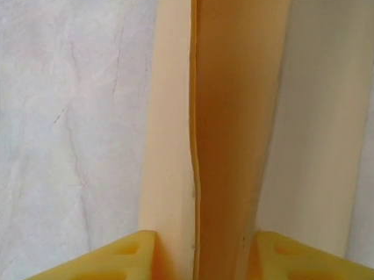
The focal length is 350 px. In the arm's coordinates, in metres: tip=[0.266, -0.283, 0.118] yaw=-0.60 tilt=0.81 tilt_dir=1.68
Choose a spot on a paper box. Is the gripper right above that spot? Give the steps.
Paper box: at (234, 85)
Where the gripper would land: (205, 251)
Error right in the image ≈ 0.014 m
Error up in the image ≈ 0.042 m
Image right, in the arm's axes = (cos(yaw), sin(yaw)) = (cos(-0.60), sin(-0.60)) = (0.825, -0.565)
Image up, in the arm's axes = (-sin(yaw), cos(yaw)) = (0.565, 0.825)
Move = error right · image right + error up · image up = 0.014 · (0.825, -0.565) + 0.042 · (0.565, 0.825) = (0.035, 0.027) m
Goal = tip + move = (0.266, -0.283) + (0.035, 0.027) = (0.301, -0.256) m
Distance to move = √(0.035² + 0.027²) = 0.044 m
Lined up (within 0.02 m)? 0.044 ≥ 0.02, so no
